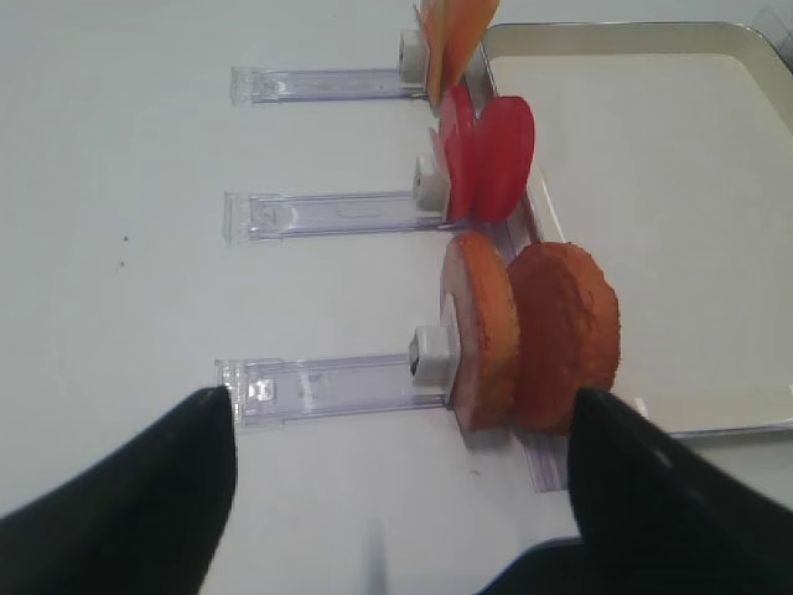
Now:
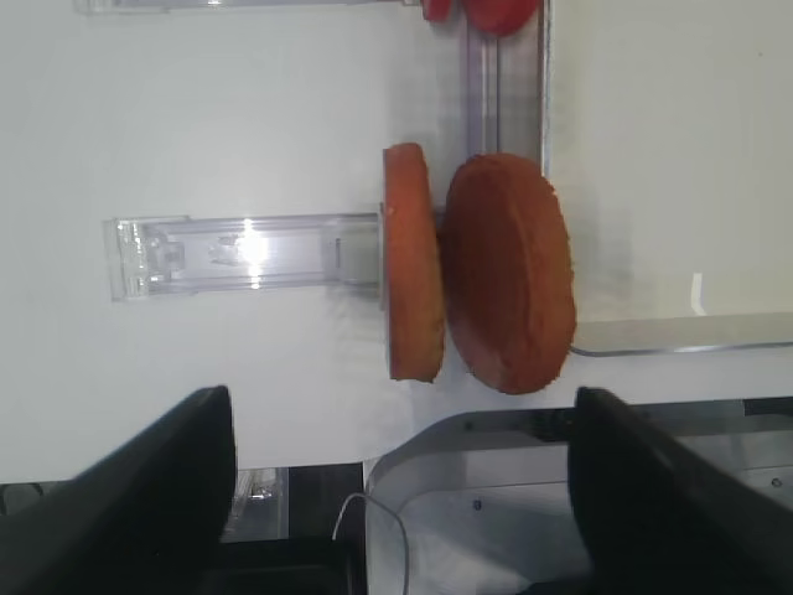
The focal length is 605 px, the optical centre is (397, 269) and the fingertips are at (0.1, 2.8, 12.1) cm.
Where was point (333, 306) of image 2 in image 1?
[408, 422]
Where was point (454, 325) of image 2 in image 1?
[516, 401]
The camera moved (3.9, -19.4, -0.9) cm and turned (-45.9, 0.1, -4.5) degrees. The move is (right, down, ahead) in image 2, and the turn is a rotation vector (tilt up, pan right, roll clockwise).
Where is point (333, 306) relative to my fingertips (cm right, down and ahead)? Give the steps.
Same point in image 1: (408, 422)
Lens distortion: small
Without the rotation = (408, 422) rotated by (45.9, -0.1, 4.5) degrees = (417, -104)
Parallax in y = -104 − 306 = -410 px
Pixels from centre = -104 − 269 = -373 px
Depth = (focal length × move down − pixels from centre × move ahead) ÷ parallax = (605 × (-19.4) − (-373) × (-0.9)) ÷ (-410) = (-11737 − 335.7) ÷ (-410) = -12072.7 ÷ (-410) = 29.4 cm
Right of the camera = (x − centre x) × depth ÷ focal length = (333 − 397) × 29.4 ÷ 605 = -3.1 cm
Down from the camera = (y − centre y) × depth ÷ focal length = (306 − 269) × 29.4 ÷ 605 = 1.8 cm
Offset = (right, down, depth) − fingertips = (-3.1, 1.8, 29.4) − (0.1, 2.8, 12.1) = (-3.2, -1.0, 17.3) cm
Between the fingers? no
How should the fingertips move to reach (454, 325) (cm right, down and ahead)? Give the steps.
Same point in image 1: (516, 401)
Lens distortion: small
Without the rotation = (516, 401) rotated by (45.9, -0.1, 4.5) degrees = (544, -120)
Parallax in y = -120 − 325 = -445 px
Pixels from centre = -120 − 269 = -389 px
Depth = (focal length × move down − pixels from centre × move ahead) ÷ parallax = (605 × (-19.4) − (-389) × (-0.9)) ÷ (-445) = (-11737 − 350.1) ÷ (-445) = -12087.1 ÷ (-445) = 27.2 cm
Right of the camera = (x − centre x) × depth ÷ focal length = (454 − 397) × 27.2 ÷ 605 = 2.6 cm
Down from the camera = (y − centre y) × depth ÷ focal length = (325 − 269) × 27.2 ÷ 605 = 2.5 cm
Offset = (right, down, depth) − fingertips = (2.6, 2.5, 27.2) − (0.1, 2.8, 12.1) = (2.5, -0.3, 15.1) cm
Between the fingers? no
